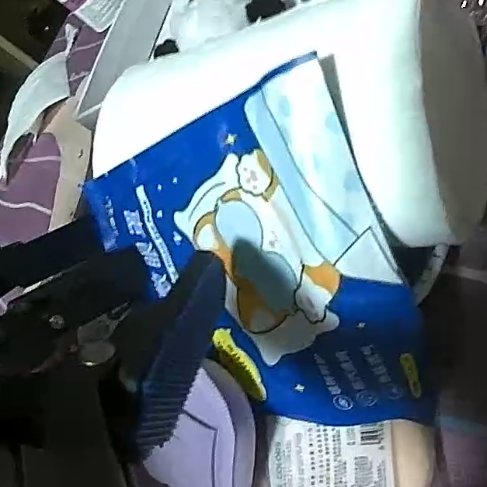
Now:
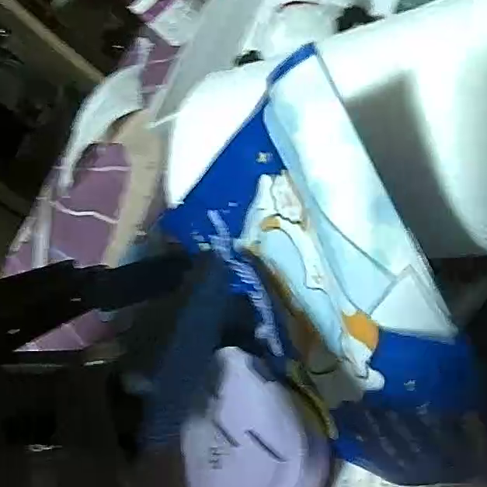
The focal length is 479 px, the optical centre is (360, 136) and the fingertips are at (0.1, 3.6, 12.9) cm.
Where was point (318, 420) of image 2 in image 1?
[242, 385]
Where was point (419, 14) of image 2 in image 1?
[314, 9]
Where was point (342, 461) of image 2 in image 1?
[278, 420]
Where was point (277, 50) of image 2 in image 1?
[190, 41]
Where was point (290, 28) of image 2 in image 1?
[203, 17]
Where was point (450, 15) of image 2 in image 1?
[340, 11]
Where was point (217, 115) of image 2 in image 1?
[129, 105]
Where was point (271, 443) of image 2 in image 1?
[198, 414]
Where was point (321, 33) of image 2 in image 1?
[231, 22]
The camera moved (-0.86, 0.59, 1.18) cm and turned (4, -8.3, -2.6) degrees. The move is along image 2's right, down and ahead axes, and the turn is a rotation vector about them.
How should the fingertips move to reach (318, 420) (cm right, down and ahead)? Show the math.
Match in image 1: (242, 385)
Lens distortion: too large to triangulate
Depth by eye ~ 11.3 cm
Right of the camera ~ -1.1 cm
Down from the camera ~ 7.7 cm
Offset = (right, down, depth) - fingertips = (-1.1, 7.7, 11.3) - (0.1, 3.6, 12.9) = (-1.2, 4.1, -1.6) cm
Between the fingers? no
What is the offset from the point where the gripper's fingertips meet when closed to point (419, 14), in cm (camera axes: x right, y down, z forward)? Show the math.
Match in image 1: (314, 9)
Lens distortion: too large to triangulate
Depth by eye ~ 12.0 cm
Right of the camera = (x - centre x) * depth / focal length = (419 - 360) * 12.0 / 479 = 1.5 cm
Down from the camera = (y - centre y) * depth / focal length = (14 - 136) * 12.0 / 479 = -3.1 cm
Offset = (right, down, depth) - fingertips = (1.5, -3.1, 12.0) - (0.1, 3.6, 12.9) = (1.4, -6.7, -0.9) cm
Between the fingers? no
